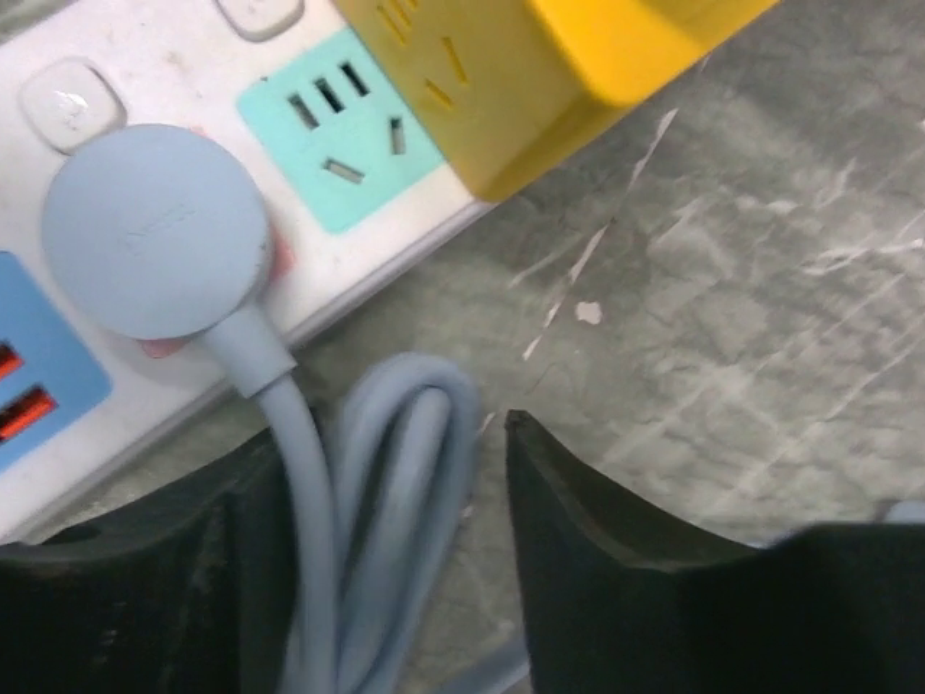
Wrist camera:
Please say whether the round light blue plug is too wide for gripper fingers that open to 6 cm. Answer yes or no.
no

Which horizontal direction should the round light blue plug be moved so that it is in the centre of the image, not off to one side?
right

